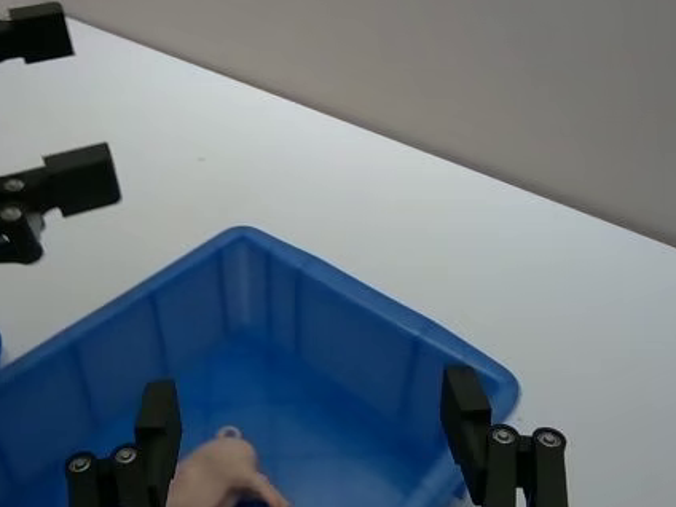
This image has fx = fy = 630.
Prompt: Give the 3D distance separating the spot at 365,185 and the pig at 203,487.
Response: Approximately 11.9 inches

Prompt: What's farther from the viewpoint: the spot at 233,378 or the pig at 203,487?
Response: The spot at 233,378

Prompt: how far between the spot at 94,386 and the spot at 233,378
Response: Approximately 3.1 inches

Prompt: What is the distance between the camera and the spot at 208,50?
Response: Approximately 26.7 inches

Prompt: the spot at 42,491 or the spot at 224,364 nearer to camera
Response: The spot at 42,491

